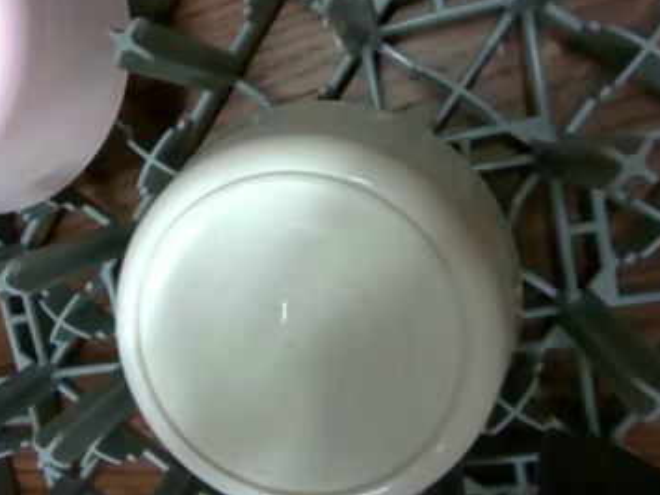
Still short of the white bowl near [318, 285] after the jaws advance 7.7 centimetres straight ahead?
no

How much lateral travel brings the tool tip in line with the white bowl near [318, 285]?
Best guess: 1.5 centimetres right.

